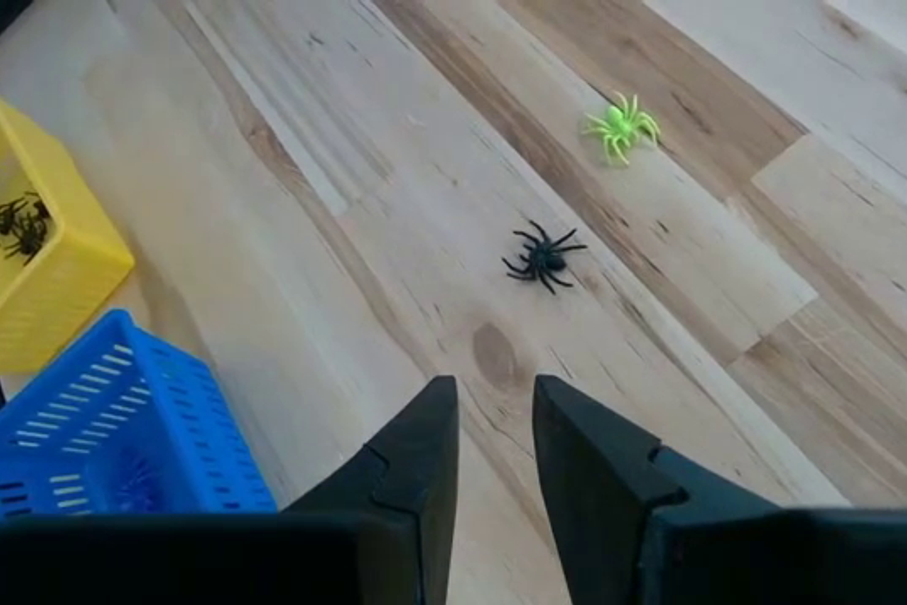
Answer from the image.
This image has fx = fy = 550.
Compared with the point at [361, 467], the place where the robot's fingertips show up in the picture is higher.
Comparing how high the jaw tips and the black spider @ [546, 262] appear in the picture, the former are lower.
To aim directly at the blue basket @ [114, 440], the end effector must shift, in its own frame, down.
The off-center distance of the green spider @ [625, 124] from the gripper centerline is 6.6 centimetres to the right.
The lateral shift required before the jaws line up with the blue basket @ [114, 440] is 18.6 centimetres to the left.
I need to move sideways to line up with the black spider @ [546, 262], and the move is 3.1 centimetres to the right.
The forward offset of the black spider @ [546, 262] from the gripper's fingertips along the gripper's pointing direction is 13.1 centimetres.
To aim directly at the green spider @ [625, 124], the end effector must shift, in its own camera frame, up.
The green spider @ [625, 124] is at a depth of 23.7 centimetres.
